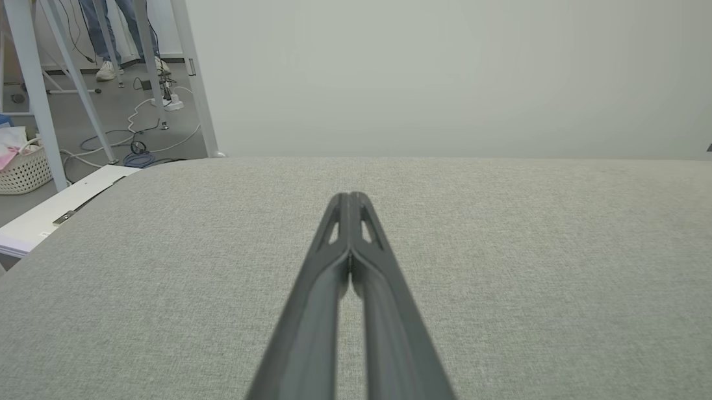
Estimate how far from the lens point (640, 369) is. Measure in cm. It's about 21.4 cm away.
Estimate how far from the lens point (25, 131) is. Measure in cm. It's about 101.6 cm away.
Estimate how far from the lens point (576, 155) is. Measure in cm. It's about 73.3 cm away.
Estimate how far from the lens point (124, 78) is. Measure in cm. It's about 222.6 cm away.
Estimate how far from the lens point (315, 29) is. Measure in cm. It's about 57.4 cm away.
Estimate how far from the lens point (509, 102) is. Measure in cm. It's about 66.0 cm away.
